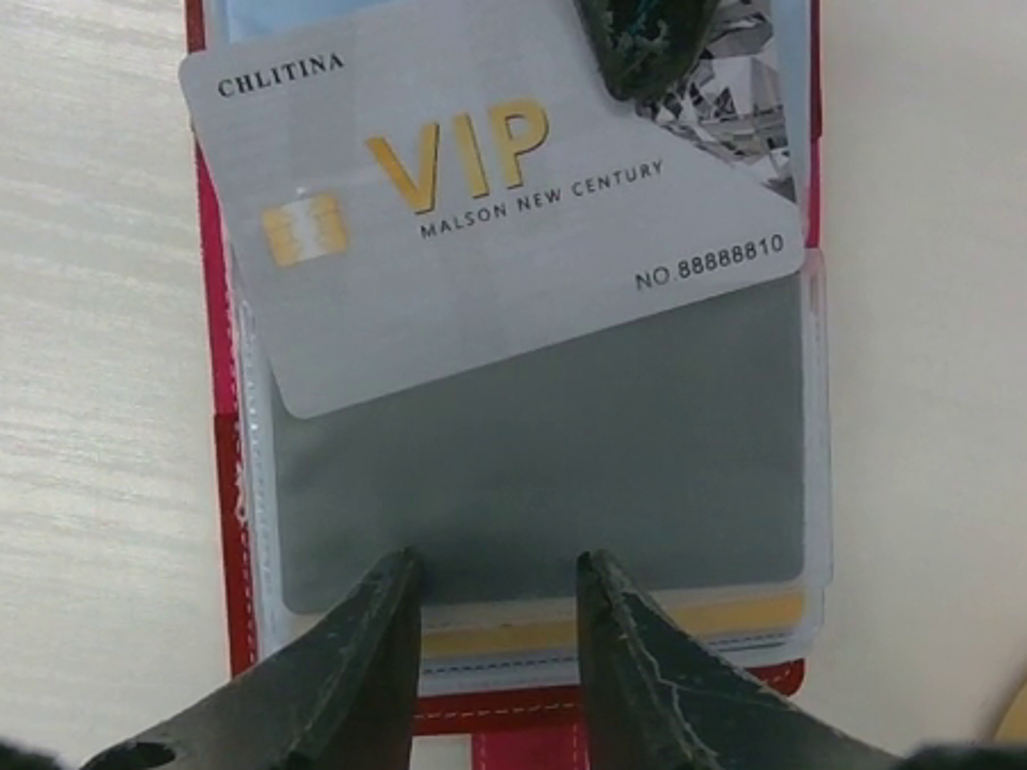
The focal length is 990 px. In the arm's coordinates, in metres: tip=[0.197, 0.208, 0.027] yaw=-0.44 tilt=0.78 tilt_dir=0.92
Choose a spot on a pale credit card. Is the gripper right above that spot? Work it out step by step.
Pale credit card: at (479, 213)
Spot straight below the gripper: (488, 560)
Error right in the image ≈ -0.001 m
Error up in the image ≈ 0.052 m
Image right, in the arm's axes = (cos(yaw), sin(yaw)) = (cos(-0.44), sin(-0.44)) = (0.905, -0.426)
Image up, in the arm's axes = (-sin(yaw), cos(yaw)) = (0.426, 0.905)
Move = error right × image right + error up × image up = -0.001 × (0.905, -0.426) + 0.052 × (0.426, 0.905) = (0.021, 0.047) m
Goal = tip + move = (0.197, 0.208) + (0.021, 0.047) = (0.218, 0.255) m
Distance to move = √(0.021² + 0.047²) = 0.051 m
Lined up (within 0.02 m)? 0.051 ≥ 0.02, so no
